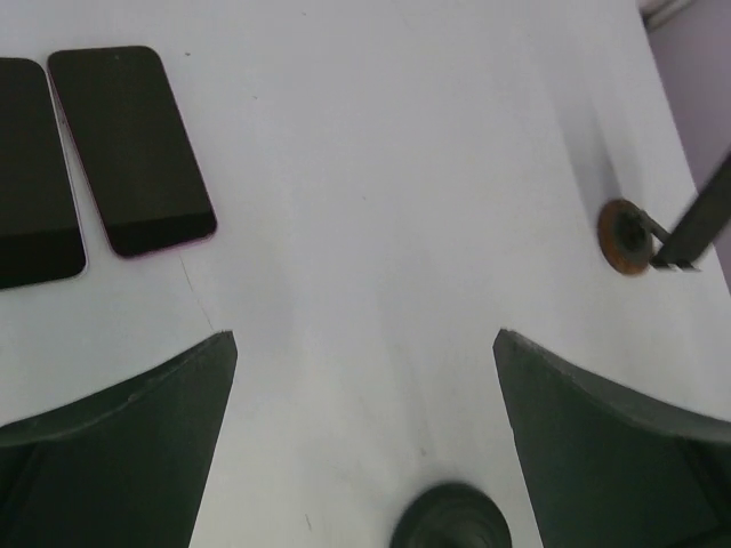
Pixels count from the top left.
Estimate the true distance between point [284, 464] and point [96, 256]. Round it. 19 centimetres.
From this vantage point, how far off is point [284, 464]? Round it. 32 centimetres.
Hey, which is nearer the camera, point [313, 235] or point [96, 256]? Point [96, 256].
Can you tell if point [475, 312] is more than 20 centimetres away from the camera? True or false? True.
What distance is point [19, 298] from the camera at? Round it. 27 centimetres.
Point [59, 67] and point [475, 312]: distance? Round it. 37 centimetres.
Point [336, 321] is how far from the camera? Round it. 35 centimetres.
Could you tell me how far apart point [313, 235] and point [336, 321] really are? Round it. 7 centimetres.
